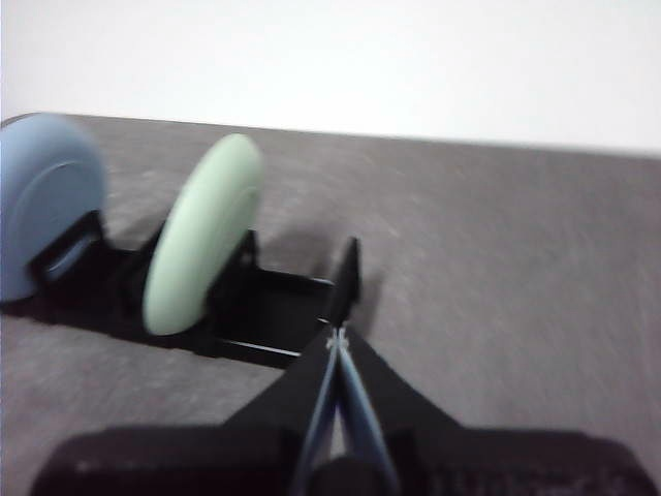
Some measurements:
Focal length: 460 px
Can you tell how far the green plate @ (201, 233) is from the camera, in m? Roughly 0.350 m from the viewpoint.
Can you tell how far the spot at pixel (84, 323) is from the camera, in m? Roughly 0.477 m from the viewpoint.
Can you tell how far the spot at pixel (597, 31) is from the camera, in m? Roughly 0.667 m from the viewpoint.
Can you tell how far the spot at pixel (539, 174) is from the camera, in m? Roughly 0.699 m from the viewpoint.
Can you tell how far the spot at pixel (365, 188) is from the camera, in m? Roughly 0.688 m from the viewpoint.
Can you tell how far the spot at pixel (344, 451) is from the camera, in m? Roughly 0.351 m from the viewpoint.
